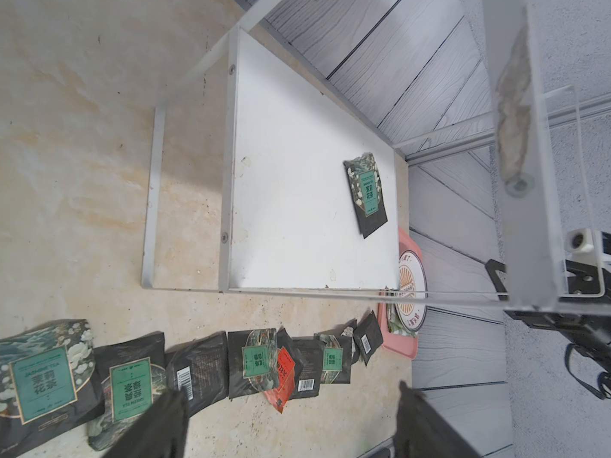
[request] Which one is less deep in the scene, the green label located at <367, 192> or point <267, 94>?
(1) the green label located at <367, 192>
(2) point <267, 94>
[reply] (2) point <267, 94>
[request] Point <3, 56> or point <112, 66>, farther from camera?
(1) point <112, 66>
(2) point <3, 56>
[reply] (1) point <112, 66>
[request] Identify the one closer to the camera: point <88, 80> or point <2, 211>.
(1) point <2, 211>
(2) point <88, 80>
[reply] (1) point <2, 211>
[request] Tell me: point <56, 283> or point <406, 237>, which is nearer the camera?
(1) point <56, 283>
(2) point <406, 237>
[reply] (1) point <56, 283>
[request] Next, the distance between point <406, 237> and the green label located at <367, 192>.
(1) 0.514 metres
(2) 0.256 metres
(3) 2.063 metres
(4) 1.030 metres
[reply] (1) 0.514 metres
